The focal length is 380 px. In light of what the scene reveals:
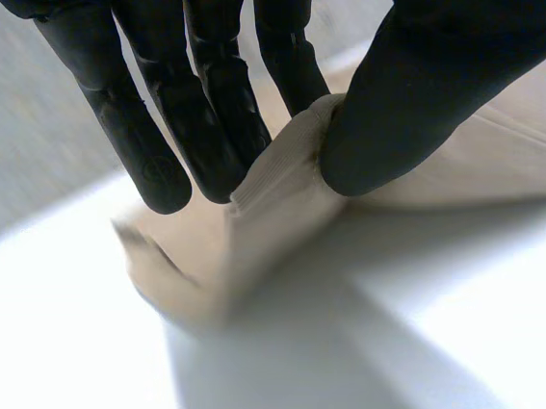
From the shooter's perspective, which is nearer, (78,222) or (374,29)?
(78,222)

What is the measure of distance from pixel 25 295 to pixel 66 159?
314 millimetres

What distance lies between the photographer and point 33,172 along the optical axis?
57.9 centimetres

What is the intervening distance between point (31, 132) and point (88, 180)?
0.350 ft

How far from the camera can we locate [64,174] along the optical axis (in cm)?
59.7

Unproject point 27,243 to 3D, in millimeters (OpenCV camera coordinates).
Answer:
(-311, 50, 471)

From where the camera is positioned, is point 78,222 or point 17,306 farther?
point 78,222

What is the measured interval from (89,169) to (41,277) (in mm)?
290

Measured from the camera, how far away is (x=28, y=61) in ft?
1.761

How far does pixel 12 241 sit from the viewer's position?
513 mm

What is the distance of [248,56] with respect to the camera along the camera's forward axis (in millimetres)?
658

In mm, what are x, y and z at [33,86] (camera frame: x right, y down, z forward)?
(-354, -175, 548)

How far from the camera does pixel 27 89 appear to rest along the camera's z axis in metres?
0.546

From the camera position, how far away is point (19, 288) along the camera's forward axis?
0.359 meters

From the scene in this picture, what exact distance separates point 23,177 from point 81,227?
0.222 m

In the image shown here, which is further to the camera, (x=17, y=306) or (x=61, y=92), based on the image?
(x=61, y=92)

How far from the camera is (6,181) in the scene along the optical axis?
1.864 feet
